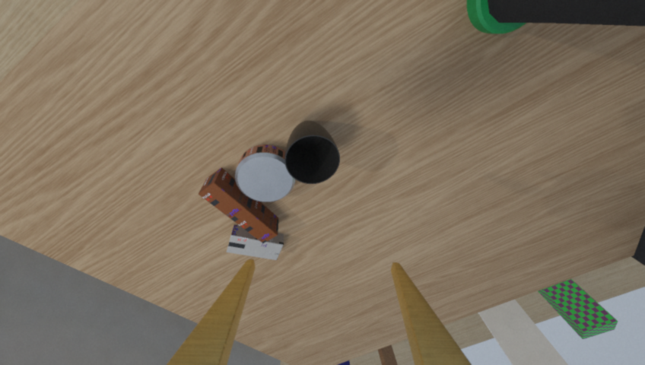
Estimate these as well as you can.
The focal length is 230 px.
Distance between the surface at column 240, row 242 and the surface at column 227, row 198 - 110 mm
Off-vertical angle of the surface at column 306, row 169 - 5 degrees
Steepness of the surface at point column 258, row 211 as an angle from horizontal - 90 degrees
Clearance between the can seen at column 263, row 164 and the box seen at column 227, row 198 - 10 mm
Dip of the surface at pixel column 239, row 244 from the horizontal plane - 0 degrees
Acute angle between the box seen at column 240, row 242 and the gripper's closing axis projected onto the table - 22 degrees
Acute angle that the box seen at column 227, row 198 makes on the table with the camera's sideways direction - 56 degrees
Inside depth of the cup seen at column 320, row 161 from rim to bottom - 80 mm
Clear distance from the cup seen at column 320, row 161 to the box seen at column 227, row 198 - 106 mm
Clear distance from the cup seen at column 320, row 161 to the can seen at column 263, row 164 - 13 mm
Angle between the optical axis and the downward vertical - 35 degrees
